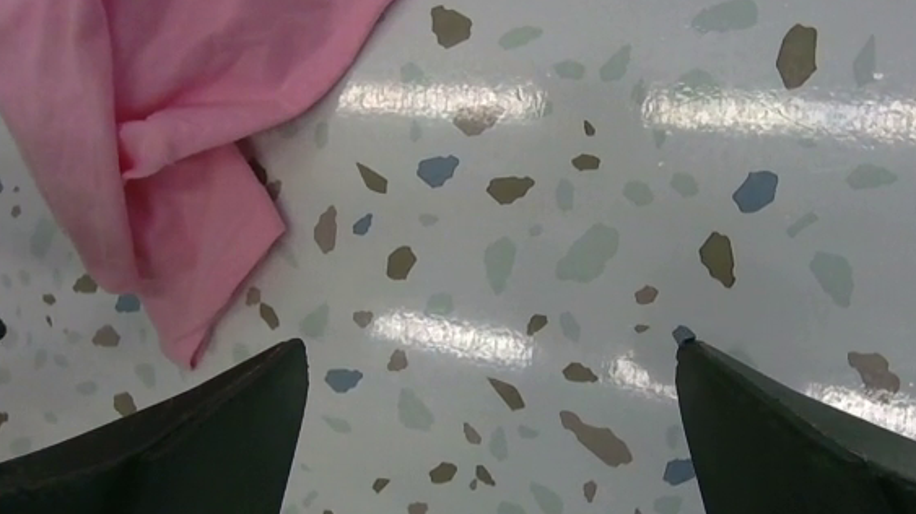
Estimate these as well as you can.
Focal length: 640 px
Test item: indicate whether the pink cloth at (163, 17) is located left or right of the gripper. Answer: left
Tool tip moves 0.07m along its heading. Still short of the pink cloth at (163, 17) afterwards? Answer: yes
